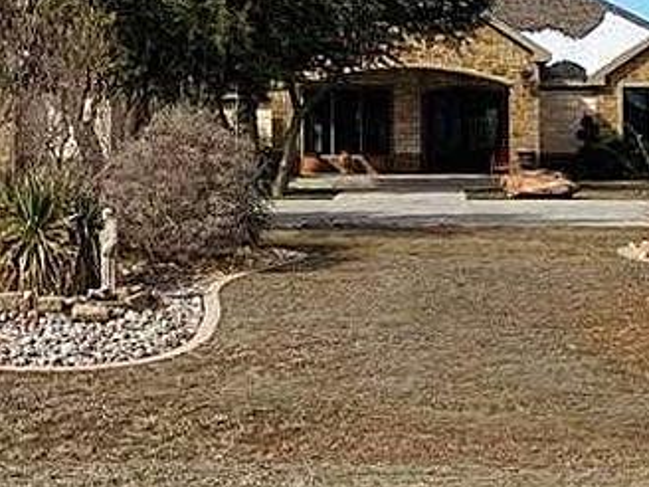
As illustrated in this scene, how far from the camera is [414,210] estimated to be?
28120mm

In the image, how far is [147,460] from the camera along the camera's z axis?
8.84 m

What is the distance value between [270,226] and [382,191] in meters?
14.4

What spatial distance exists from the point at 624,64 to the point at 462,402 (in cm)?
3315

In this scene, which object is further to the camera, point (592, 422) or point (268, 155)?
point (268, 155)

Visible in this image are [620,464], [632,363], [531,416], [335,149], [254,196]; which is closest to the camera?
[620,464]

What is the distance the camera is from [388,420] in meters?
10.2

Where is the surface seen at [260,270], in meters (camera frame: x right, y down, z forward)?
(-0.64, 0.26, 17.35)

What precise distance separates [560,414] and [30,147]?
9194mm

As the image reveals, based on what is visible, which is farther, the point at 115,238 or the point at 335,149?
the point at 335,149

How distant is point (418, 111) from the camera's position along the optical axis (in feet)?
144

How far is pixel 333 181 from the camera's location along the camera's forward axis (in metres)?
39.5

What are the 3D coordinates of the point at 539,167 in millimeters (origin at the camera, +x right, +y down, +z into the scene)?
(5150, -1829, 41783)

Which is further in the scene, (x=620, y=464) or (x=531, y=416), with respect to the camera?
(x=531, y=416)

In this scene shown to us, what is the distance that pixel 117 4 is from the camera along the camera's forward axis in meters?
22.3

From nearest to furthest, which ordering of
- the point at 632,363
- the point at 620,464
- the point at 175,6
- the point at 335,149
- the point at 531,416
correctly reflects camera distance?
the point at 620,464
the point at 531,416
the point at 632,363
the point at 175,6
the point at 335,149

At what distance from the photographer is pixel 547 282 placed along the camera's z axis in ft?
54.0

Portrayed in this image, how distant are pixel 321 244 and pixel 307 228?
2.99m

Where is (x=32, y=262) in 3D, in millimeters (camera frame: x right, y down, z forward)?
(-2456, 156, 14727)

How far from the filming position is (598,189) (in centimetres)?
3712

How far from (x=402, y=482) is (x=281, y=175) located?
25923 millimetres

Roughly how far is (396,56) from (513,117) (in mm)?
5430

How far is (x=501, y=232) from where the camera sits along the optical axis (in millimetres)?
23114
